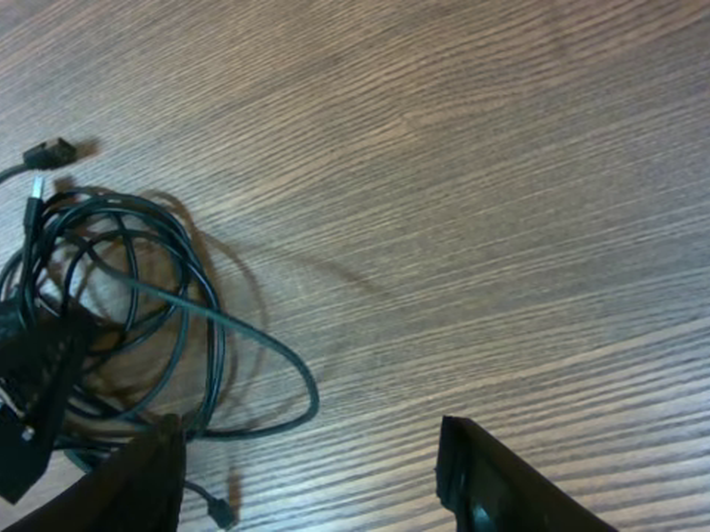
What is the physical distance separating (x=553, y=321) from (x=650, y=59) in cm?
11.9

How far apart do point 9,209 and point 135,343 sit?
0.114 meters

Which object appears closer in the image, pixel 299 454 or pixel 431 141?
pixel 431 141

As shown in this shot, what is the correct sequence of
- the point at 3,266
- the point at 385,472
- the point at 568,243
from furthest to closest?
the point at 3,266 → the point at 385,472 → the point at 568,243

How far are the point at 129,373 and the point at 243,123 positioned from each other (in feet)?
0.504

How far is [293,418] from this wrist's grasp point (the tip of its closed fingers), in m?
0.164

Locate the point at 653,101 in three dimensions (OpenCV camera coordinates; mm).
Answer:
(127, -70, 213)

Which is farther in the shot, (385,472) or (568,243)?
(385,472)

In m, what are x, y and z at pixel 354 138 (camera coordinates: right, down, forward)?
(-0.001, -0.062, 0.234)

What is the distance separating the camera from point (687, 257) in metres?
0.215

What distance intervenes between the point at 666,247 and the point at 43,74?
330 millimetres

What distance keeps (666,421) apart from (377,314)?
0.136 m

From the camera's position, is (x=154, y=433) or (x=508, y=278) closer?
(x=154, y=433)

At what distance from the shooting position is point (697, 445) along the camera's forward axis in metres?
0.221

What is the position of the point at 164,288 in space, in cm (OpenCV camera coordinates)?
(-10.4, 1.3, 25.6)

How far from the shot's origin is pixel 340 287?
0.790 ft

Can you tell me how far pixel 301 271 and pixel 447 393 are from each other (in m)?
0.094

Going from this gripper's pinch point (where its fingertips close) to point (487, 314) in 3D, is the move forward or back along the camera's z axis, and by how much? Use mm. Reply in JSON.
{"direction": "forward", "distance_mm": 136}

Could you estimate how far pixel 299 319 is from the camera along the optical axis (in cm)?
24.5

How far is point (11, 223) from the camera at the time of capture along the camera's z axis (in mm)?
269

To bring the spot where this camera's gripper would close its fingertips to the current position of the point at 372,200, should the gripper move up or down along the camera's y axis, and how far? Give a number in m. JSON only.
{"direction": "up", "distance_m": 0.067}

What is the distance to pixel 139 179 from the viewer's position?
254 mm

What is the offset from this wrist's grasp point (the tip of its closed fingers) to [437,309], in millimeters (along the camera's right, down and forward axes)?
(46, -14, 139)

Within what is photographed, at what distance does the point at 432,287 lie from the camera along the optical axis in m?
0.233

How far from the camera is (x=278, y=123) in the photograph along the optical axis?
0.239 metres

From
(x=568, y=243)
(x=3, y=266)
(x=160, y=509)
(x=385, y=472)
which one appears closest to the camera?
(x=160, y=509)

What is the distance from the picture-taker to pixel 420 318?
235 mm
